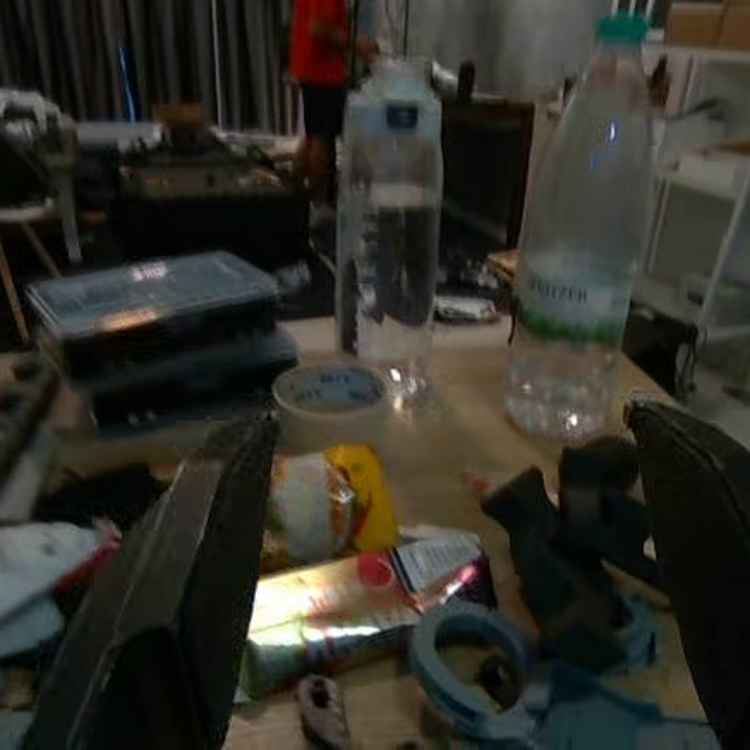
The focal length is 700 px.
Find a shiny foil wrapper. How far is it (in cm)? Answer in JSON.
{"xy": [330, 616], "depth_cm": 29.8}
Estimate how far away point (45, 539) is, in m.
0.32
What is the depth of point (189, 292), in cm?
51.9
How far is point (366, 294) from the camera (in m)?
0.51
